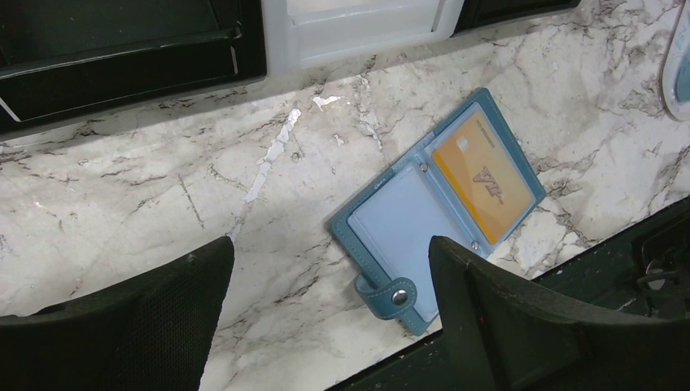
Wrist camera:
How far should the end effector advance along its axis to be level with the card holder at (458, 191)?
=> ~3.2 inches
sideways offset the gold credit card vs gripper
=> 3.8 inches to the right
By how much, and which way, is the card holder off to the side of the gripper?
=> 3.4 inches to the right
